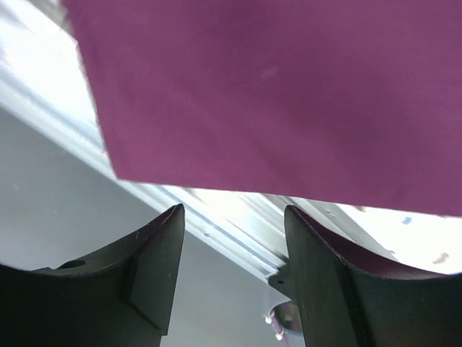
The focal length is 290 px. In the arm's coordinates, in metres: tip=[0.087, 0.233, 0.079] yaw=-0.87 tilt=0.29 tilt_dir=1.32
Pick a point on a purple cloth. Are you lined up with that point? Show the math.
Purple cloth: pixel (328, 100)
Going straight down, the gripper lands at: (251, 143)
Gap right in the picture ~ 0.047 m
Gap up in the picture ~ 0.036 m
Picture right, in the arm's axes = (cos(yaw), sin(yaw)) = (cos(-0.87), sin(-0.87)) = (0.645, -0.764)
Picture up, in the arm's axes = (-sin(yaw), cos(yaw)) = (0.764, 0.645)
Move = gap right * picture right + gap up * picture up = 0.047 * (0.645, -0.764) + 0.036 * (0.764, 0.645) = (0.058, -0.013) m
Target = tip + move = (0.087, 0.233) + (0.058, -0.013) = (0.145, 0.220) m
Length of the move = sqrt(0.058**2 + (-0.013)**2) = 0.059 m
Lined up (within 0.02 m)? 0.059 >= 0.02, so no
